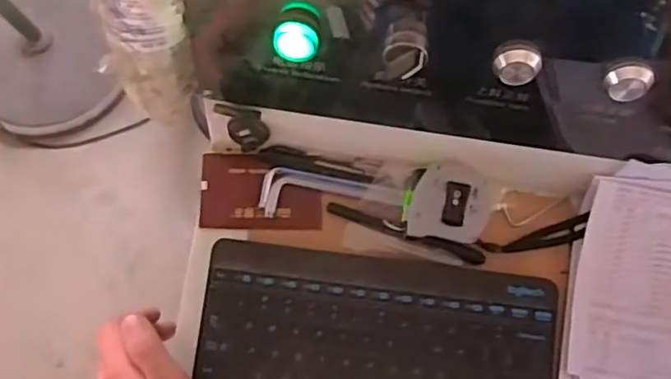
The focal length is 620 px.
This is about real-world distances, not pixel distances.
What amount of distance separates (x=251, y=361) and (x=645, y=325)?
0.326m

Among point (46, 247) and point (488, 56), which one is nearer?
point (488, 56)

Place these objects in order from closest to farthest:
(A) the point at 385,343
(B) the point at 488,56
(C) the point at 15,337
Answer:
(B) the point at 488,56
(A) the point at 385,343
(C) the point at 15,337

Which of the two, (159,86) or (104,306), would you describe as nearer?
(159,86)

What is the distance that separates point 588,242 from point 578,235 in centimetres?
1.3

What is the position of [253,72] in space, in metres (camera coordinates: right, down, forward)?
(-0.060, -0.086, 0.454)

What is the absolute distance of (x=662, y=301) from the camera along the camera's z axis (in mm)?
518

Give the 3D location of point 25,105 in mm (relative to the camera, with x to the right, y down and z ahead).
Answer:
(-766, -207, 1531)

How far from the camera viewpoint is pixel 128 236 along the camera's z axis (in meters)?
1.416

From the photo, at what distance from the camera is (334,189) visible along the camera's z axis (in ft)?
1.733

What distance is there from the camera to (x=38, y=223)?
4.396 feet

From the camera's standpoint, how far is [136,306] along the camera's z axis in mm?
1370

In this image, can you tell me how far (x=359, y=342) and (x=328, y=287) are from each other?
50mm

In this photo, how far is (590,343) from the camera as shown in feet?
1.674

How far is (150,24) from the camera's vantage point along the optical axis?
1.332ft

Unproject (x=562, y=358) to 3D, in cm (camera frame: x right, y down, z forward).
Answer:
(18.7, 13.9, 50.7)

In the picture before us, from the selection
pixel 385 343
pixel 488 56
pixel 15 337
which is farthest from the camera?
pixel 15 337

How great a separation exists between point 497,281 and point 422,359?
3.50 inches

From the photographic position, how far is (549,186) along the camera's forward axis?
1.727ft

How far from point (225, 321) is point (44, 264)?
988mm

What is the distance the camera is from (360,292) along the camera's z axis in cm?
50.0

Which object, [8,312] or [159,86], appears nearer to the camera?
[159,86]

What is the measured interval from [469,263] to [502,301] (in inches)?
1.60
